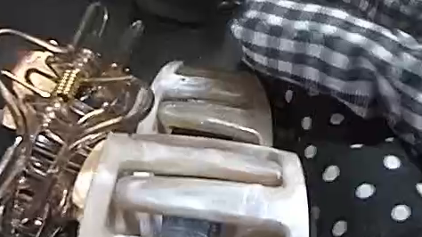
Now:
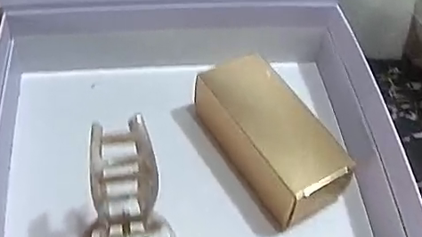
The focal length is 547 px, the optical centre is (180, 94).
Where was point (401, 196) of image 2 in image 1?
out of view
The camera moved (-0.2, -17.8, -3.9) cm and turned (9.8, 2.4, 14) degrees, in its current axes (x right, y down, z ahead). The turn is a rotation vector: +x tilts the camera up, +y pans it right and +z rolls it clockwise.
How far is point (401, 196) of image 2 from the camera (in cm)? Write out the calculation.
Same point in image 1: out of view, so can't triangulate
Estimated depth ~ 27.6 cm
